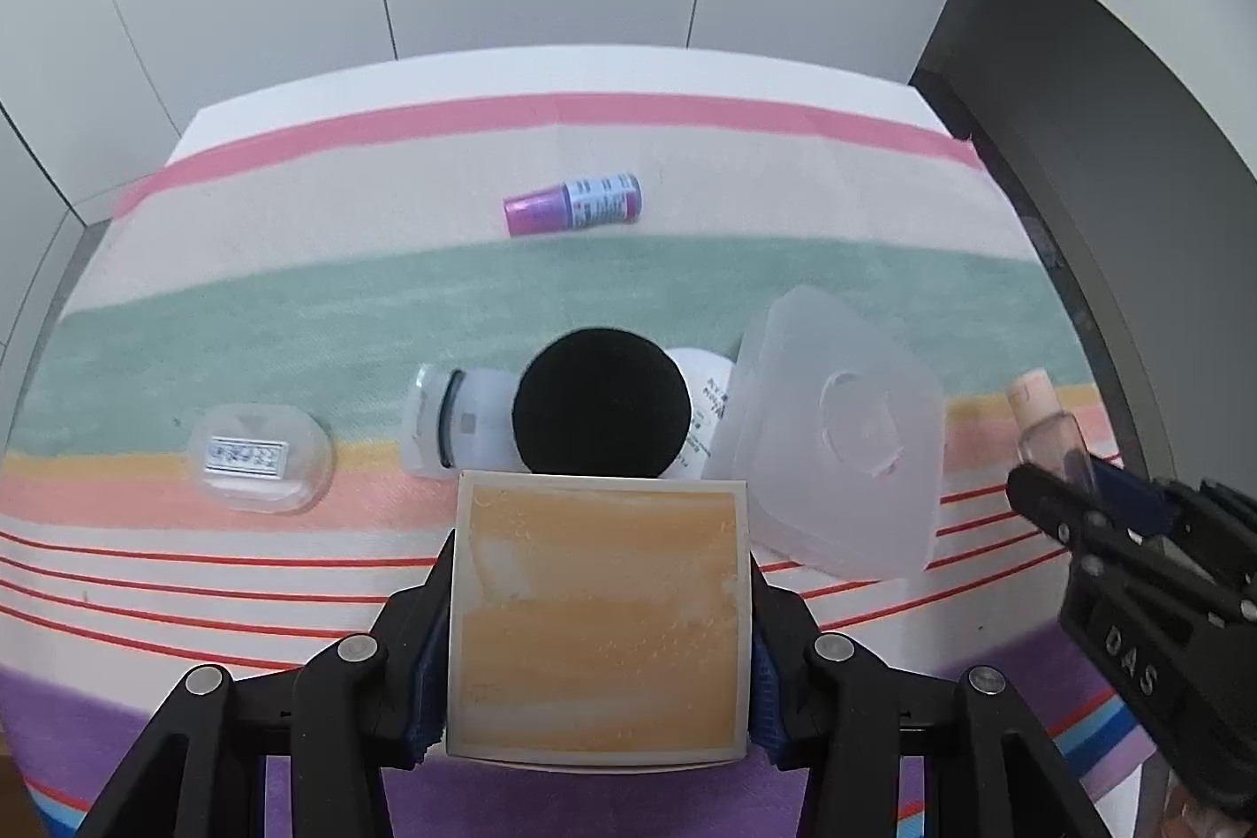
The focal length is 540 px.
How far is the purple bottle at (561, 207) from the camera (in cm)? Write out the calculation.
True size ≈ 5.8 cm
Endpoints: (504, 215), (642, 196)
Size in the image = √((642 − 504)² + (215 − 196)²) = 139 px
Distance from the camera = focal length × true size / size in the image = 540 × 5.8 / 139 = 22.5 cm
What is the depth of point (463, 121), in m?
0.255
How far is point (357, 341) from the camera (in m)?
0.198
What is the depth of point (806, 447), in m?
0.150
